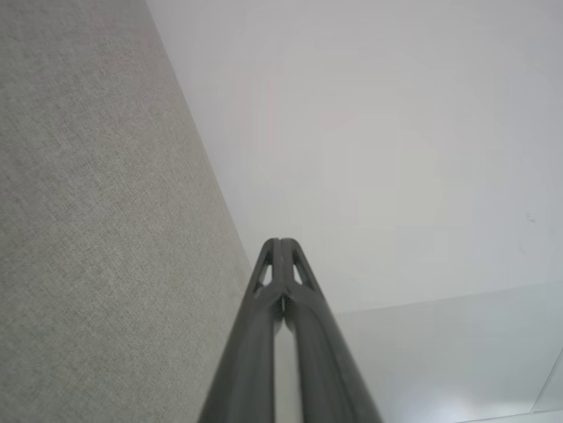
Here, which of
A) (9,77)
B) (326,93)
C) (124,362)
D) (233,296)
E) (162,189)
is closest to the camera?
(9,77)

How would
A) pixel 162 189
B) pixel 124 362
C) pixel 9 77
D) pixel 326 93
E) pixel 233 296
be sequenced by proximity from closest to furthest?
pixel 9 77 < pixel 124 362 < pixel 162 189 < pixel 233 296 < pixel 326 93

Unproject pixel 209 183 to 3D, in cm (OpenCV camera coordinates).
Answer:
(-9.7, -3.9, 38.9)

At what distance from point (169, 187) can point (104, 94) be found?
98mm

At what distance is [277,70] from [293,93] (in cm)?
4.8

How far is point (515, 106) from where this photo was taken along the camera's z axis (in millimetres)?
484

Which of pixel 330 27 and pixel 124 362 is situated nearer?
pixel 124 362

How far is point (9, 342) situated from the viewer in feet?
0.441

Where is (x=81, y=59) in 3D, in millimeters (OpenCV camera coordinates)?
(-146, -110, 204)

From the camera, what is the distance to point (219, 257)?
0.374m

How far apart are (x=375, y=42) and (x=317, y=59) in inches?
3.73

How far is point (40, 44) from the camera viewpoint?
173 millimetres

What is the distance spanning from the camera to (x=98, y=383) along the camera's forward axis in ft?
0.580

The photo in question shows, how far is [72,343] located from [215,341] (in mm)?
176

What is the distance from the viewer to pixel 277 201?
2.164ft

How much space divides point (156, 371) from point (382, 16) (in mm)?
532

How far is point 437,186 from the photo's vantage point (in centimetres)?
59.7

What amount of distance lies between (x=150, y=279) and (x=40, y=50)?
0.172 metres

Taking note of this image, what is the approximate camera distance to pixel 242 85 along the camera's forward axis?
1.710ft

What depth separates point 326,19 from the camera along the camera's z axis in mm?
442

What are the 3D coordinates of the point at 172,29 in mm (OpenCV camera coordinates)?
(-183, -307, 473)

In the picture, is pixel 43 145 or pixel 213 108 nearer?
pixel 43 145
